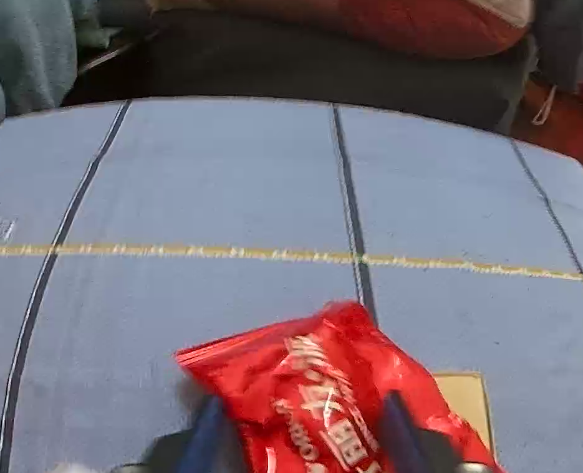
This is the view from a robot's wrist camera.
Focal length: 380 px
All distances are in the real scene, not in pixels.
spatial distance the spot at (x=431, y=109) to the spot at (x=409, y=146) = 0.177m
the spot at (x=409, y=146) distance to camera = 0.269m
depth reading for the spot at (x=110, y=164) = 0.232m
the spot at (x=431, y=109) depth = 0.407m
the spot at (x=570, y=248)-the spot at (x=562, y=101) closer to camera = the spot at (x=570, y=248)
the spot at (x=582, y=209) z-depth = 0.259m
